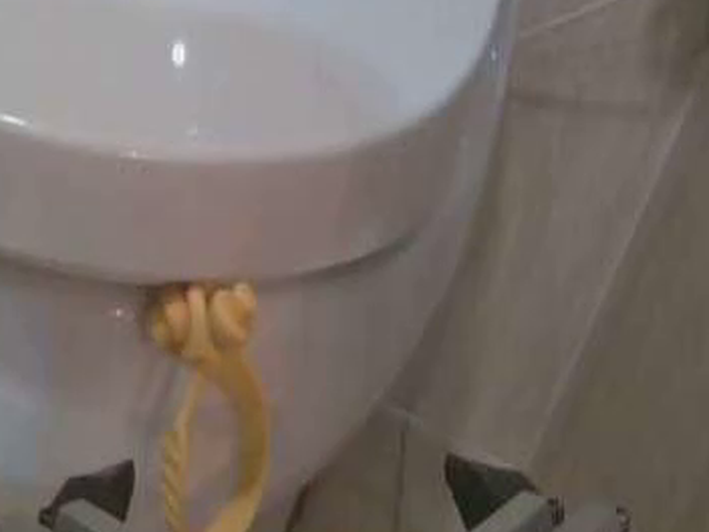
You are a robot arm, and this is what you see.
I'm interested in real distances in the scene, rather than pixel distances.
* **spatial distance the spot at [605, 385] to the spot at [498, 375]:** 0.13 m
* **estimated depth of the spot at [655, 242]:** 0.82 m
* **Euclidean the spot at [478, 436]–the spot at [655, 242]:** 0.28 m
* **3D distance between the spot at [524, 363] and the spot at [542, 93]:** 0.25 m
